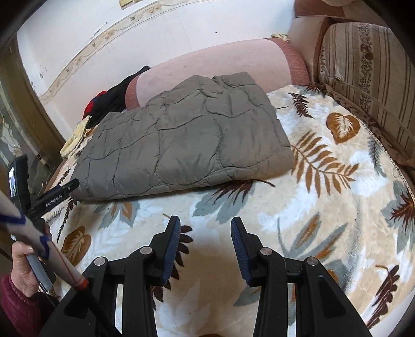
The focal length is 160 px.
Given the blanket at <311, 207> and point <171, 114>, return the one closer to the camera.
The blanket at <311, 207>

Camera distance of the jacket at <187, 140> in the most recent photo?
Around 0.227 m

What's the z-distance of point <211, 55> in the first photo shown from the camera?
Around 0.448 m

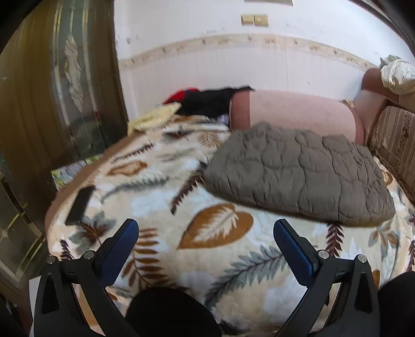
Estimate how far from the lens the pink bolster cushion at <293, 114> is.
Around 0.662 m

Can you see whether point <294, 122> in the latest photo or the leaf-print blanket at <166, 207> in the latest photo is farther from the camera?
Point <294, 122> in the latest photo

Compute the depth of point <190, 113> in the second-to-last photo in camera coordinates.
Around 0.247 m

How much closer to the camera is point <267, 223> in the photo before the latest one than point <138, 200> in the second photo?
0.184 m

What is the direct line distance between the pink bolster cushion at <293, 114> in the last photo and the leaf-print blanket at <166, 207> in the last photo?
Around 0.708 m

